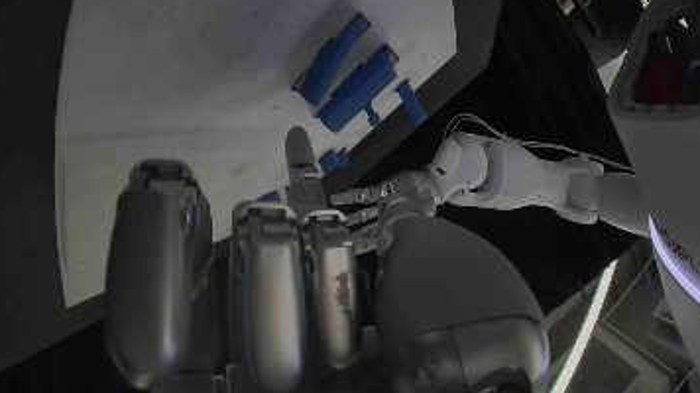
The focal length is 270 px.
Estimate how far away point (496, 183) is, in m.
0.483
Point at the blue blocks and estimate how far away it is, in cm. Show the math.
Location: (350, 83)
Edges: (324, 125), (393, 56)
Span in pixels = √((393 - 324)² + (125 - 56)²) = 98 px
True span ≈ 6.5 cm
Depth = focal length · true span / span in pixels = 270 · 6.5 / 98 = 17.9 cm
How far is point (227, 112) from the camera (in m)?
0.150
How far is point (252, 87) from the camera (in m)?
0.150
